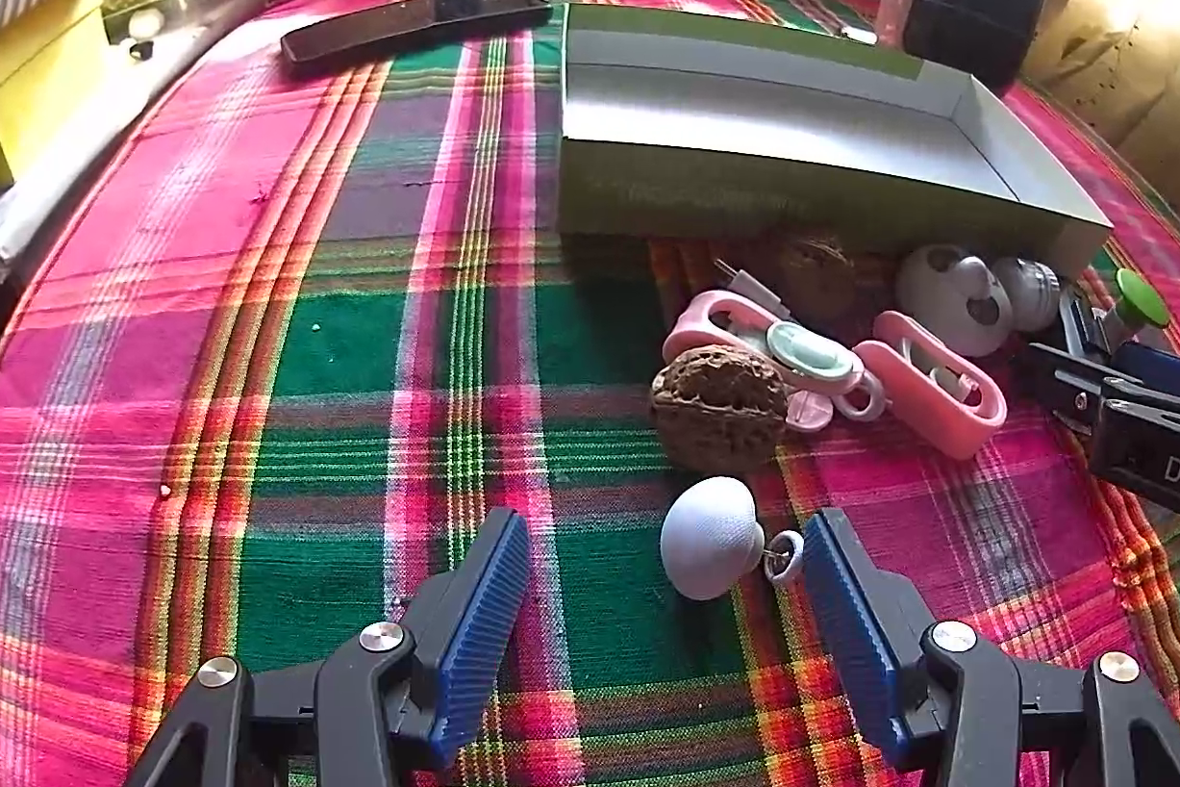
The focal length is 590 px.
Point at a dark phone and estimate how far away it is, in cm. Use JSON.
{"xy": [443, 16], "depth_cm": 28.0}
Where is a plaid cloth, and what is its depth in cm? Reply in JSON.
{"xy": [315, 329], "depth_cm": 15.0}
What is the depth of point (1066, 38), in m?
0.542
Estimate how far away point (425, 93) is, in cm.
24.1
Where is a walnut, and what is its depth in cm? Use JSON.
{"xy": [721, 403], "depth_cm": 12.8}
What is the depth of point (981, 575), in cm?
13.5
